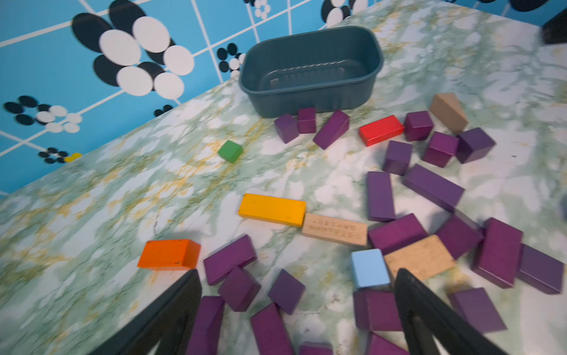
With respect to the fingers, the light-blue cube near column 369, row 265 is located on the right.
Depth-wise, along the approach, the orange block near column 174, row 254 lies in front of the fingers by 0.10 metres.
Counting only the direction the gripper points, the light-blue cube near column 369, row 265 is ahead of the jaw tips by 0.07 metres.
Taken left-right from the claw, the yellow bar near column 266, row 209 is located 0.03 metres left.
